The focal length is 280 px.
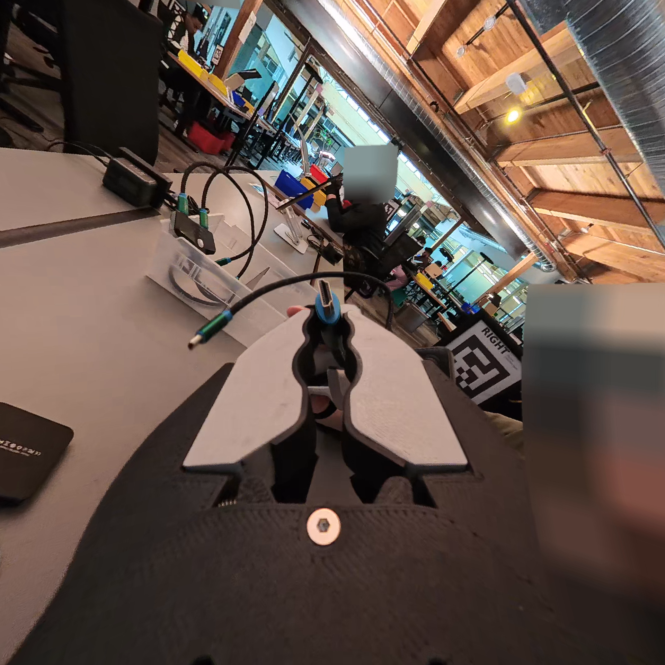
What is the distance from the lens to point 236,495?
62mm

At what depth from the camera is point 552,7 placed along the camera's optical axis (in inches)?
69.12

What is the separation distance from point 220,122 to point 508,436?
206.05 inches

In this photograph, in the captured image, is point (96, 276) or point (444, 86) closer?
point (96, 276)

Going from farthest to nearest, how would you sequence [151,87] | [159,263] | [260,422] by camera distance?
[151,87] > [159,263] > [260,422]

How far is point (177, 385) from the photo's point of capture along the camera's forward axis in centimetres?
36.0

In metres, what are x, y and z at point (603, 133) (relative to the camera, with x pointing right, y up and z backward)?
(3.136, 2.303, -3.224)

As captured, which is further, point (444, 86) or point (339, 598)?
point (444, 86)

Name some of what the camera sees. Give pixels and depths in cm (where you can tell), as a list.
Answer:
- black braided cable (287, 282)
- green plug (212, 328)
- small black switch (194, 233): 45.1 cm
- grey table (72, 324): 32.4 cm
- flat black box (25, 453): 21.3 cm
- clear bin (201, 284)

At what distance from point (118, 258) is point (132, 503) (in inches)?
20.37

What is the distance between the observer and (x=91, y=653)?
3.7 cm

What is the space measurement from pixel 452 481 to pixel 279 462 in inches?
1.57

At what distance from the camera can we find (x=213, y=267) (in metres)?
0.43

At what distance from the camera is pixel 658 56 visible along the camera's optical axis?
160.9cm

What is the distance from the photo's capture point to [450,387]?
86 millimetres

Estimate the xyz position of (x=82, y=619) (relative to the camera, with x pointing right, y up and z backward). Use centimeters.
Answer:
(-3.5, -4.0, -3.9)

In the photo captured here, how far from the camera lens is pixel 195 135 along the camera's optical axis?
3.83m

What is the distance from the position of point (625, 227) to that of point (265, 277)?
17.316 ft
